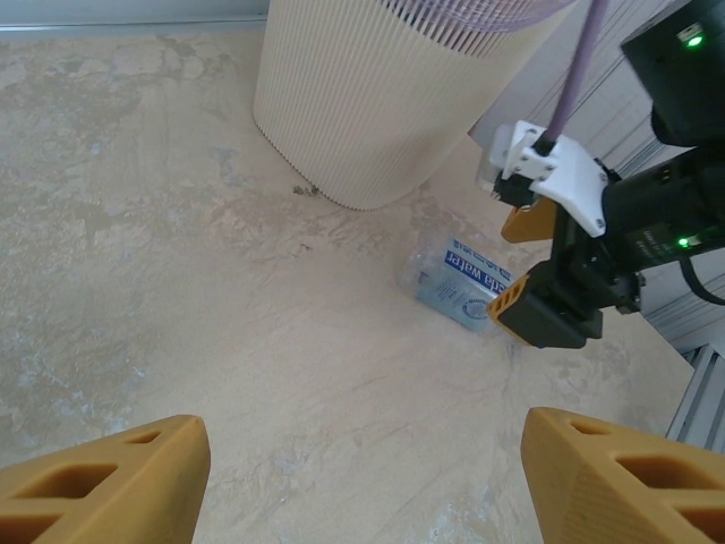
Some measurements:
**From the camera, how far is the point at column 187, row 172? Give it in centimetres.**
41.9

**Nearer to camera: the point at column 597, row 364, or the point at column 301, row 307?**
point at column 301, row 307

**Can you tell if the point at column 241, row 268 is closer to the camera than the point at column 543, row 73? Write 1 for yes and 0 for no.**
1

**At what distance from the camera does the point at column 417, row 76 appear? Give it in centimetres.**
34.1

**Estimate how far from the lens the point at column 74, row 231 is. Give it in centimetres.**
34.4

